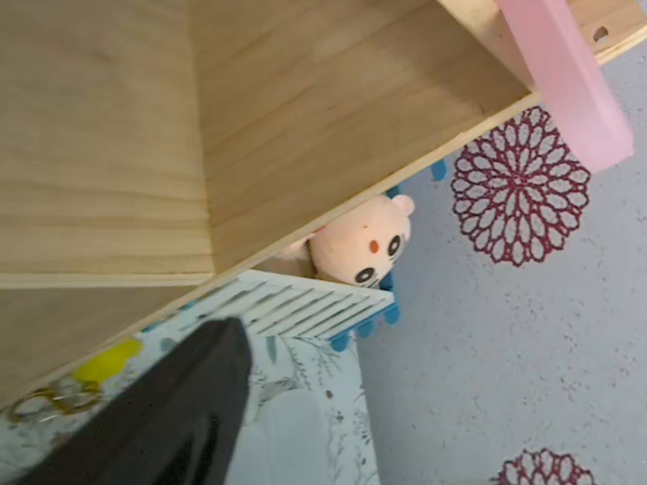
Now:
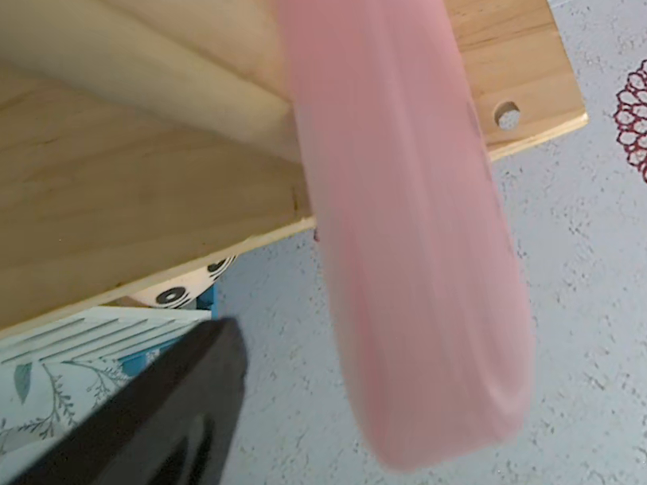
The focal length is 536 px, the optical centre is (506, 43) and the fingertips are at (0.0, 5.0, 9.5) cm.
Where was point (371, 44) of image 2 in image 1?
out of view
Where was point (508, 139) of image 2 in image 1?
[605, 47]
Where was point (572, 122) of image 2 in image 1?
[643, 30]
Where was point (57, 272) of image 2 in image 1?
[353, 174]
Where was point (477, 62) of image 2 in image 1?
[578, 7]
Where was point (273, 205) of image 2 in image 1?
[469, 115]
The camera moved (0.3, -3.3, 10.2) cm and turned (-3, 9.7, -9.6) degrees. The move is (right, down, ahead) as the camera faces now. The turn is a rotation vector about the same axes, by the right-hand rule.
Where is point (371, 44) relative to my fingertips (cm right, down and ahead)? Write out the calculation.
Same point in image 1: out of view, so can't triangulate
Depth by eye: about 8.8 cm
Right of the camera = (x - centre x) * depth / focal length = (371 - 506) * 8.8 / 536 = -2.2 cm
Down from the camera = (y - centre y) * depth / focal length = (44 - 43) * 8.8 / 536 = 0.0 cm
From the fingertips = (right, down, depth) - fingertips = (-2.2, 0.0, 8.8) - (0.0, 5.0, 9.5) = (-2.2, -5.0, -0.7) cm
Between the fingers? no
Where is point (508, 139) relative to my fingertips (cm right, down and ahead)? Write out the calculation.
Same point in image 1: (605, 47)
Lens distortion: small
With the camera's turn undone = (605, 47) rotated by (3, -9.7, 9.6) degrees = (514, 28)
Shift in y = 28 - 139 = -111 px
Pixels from centre = 28 - 43 = -15 px
Depth = (focal length * move down - pixels from centre * move ahead) / shift = (536 * (-3.3) - (-15) * 10.2) / (-111) = (-1768.8 - (-153)) / (-111) = -1615.8 / (-111) = 14.6 cm
Right of the camera = (x - centre x) * depth / focal length = (508 - 506) * 14.6 / 536 = 0.1 cm
Down from the camera = (y - centre y) * depth / focal length = (139 - 43) * 14.6 / 536 = 2.6 cm
From the fingertips = (right, down, depth) - fingertips = (0.1, 2.6, 14.6) - (0.0, 5.0, 9.5) = (0.1, -2.4, 5.1) cm
Between the fingers? no
